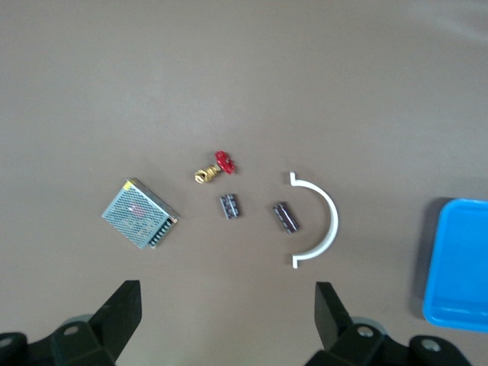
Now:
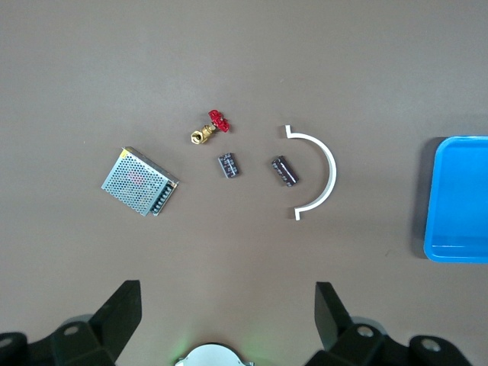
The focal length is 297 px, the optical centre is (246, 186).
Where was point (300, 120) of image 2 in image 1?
[306, 168]
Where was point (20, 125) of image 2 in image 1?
[30, 147]
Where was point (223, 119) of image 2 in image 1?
[228, 160]
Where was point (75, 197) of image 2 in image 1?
[75, 222]
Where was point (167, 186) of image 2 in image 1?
[167, 221]
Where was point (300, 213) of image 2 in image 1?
[298, 261]
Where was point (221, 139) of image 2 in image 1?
[225, 179]
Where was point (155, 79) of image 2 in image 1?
[166, 115]
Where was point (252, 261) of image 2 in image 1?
[244, 304]
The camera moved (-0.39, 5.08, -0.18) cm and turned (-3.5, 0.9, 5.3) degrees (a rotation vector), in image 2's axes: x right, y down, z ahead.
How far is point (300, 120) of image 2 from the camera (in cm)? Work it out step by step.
In image 1: (306, 168)
Lens distortion: small
Without the rotation = (306, 168) rotated by (3.5, -0.9, -5.3) degrees = (299, 145)
Disparity in y = 145 - 120 = 25 px
Pixels from centre = 145 - 186 = -41 px
Depth = (focal length × move down - pixels from centre × move ahead) / disparity = (297 × 5.08 - (-41) × (-0.18)) / 25 = (1508.76 - 7.38) / 25 = 1501.38 / 25 = 60.1 cm
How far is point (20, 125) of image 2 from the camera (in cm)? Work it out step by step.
In image 1: (30, 147)
Lens distortion: small
Without the rotation = (30, 147) rotated by (3.5, -0.9, -5.3) degrees = (17, 149)
Disparity in y = 149 - 125 = 24 px
Pixels from centre = 149 - 186 = -37 px
Depth = (focal length × move down - pixels from centre × move ahead) / disparity = (297 × 5.08 - (-37) × (-0.18)) / 24 = (1508.76 - 6.66) / 24 = 1502.1 / 24 = 62.6 cm
